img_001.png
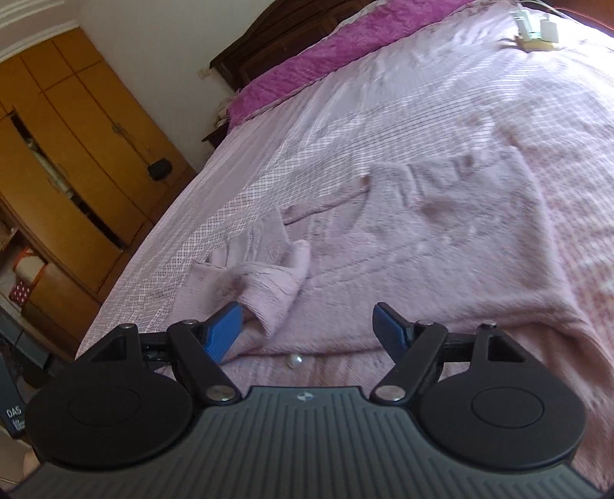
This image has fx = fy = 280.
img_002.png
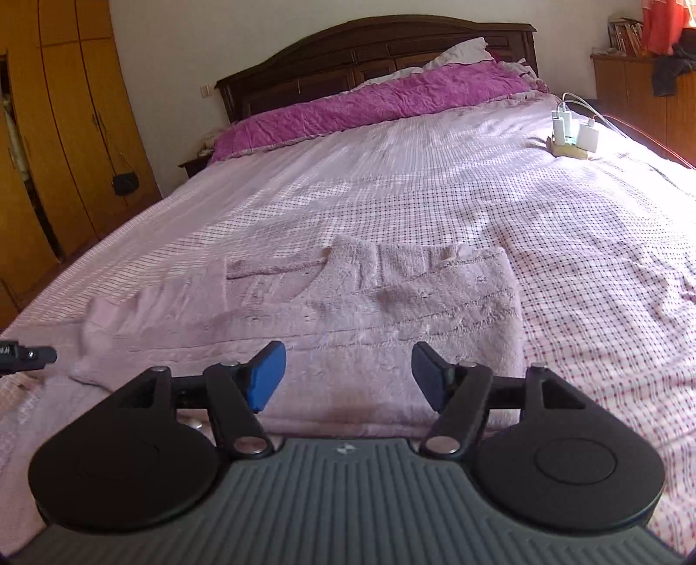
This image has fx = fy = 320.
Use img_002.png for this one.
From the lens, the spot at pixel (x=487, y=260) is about 26.1 cm away.
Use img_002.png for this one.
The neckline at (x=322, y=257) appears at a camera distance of 35.1 cm.
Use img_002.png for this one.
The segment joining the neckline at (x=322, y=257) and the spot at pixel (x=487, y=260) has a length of 17.3 cm.
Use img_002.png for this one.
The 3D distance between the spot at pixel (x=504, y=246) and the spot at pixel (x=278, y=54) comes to 208.0 cm.
